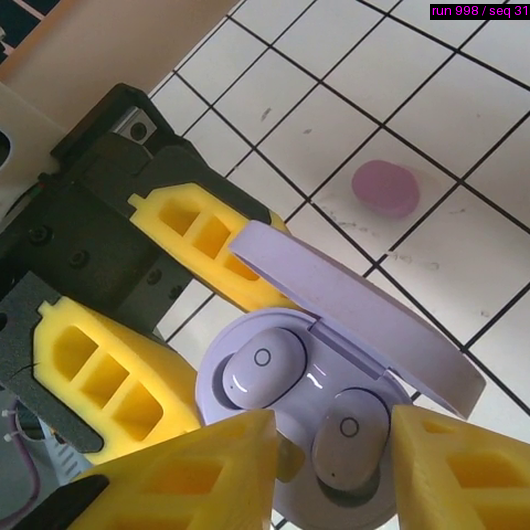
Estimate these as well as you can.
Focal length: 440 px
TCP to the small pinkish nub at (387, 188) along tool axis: 29.0 cm
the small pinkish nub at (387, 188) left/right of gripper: Right
